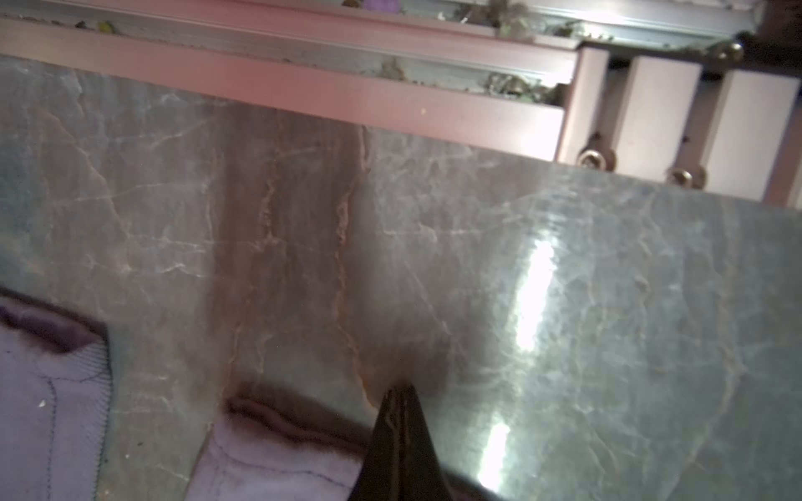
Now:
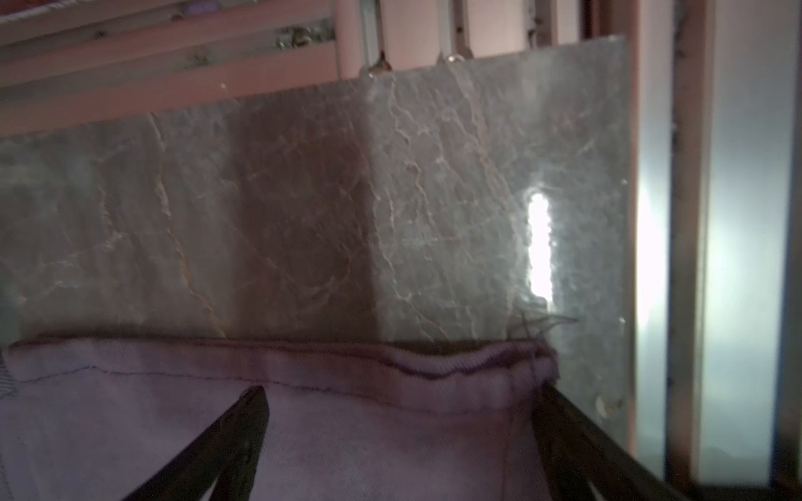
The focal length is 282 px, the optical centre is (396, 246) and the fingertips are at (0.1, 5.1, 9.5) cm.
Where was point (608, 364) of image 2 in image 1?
out of view
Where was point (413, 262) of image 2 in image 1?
[606, 378]
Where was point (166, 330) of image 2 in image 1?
[293, 357]
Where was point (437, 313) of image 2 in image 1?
[612, 436]
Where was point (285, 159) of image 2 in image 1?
[503, 228]
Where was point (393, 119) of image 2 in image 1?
[640, 230]
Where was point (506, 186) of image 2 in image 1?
[736, 337]
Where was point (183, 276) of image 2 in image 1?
[336, 307]
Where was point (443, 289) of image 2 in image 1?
[629, 414]
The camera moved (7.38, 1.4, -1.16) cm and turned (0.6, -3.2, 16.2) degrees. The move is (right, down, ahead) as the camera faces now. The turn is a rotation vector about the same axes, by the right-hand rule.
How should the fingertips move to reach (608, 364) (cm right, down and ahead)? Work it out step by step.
Same point in image 1: out of view, so can't triangulate
Estimated depth ~ 9.1 cm
Right of the camera ~ 6.9 cm
Down from the camera ~ 3.6 cm
Offset = (right, down, depth) - fingertips = (6.9, 3.6, 9.1) - (0.1, 5.1, 9.5) = (6.8, -1.5, -0.4) cm
If I closed now, would that point be between the fingertips? no
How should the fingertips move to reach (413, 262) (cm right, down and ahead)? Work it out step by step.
Same point in image 1: (606, 378)
Lens distortion: small
Without the rotation = (606, 378) rotated by (-0.6, 3.2, -16.2) degrees = (663, 318)
Shift in x = 663 - 413 = 250 px
Pixels from centre = 663 - 396 = 267 px
Depth = (focal length * move right - pixels from centre * move ahead) / shift = (282 * 7.38 - 267 * (-1.16)) / 250 = (2081.16 - (-309.72)) / 250 = 2390.88 / 250 = 9.6 cm
Right of the camera = (x - centre x) * depth / focal length = (413 - 396) * 9.6 / 282 = 0.6 cm
Down from the camera = (y - centre y) * depth / focal length = (262 - 246) * 9.6 / 282 = 0.5 cm
Offset = (right, down, depth) - fingertips = (0.6, 0.5, 9.6) - (0.1, 5.1, 9.5) = (0.5, -4.6, 0.1) cm
If I closed now, would that point be between the fingertips? no
